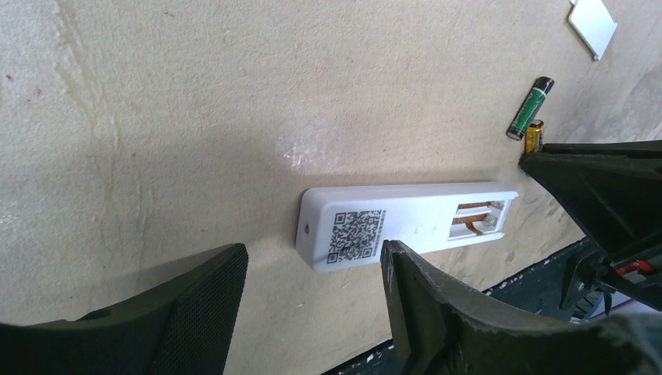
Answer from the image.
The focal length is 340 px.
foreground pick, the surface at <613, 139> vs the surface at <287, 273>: the surface at <287, 273>
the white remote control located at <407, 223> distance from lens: 169 millimetres
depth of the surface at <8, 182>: 100 millimetres
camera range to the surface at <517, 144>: 235 millimetres
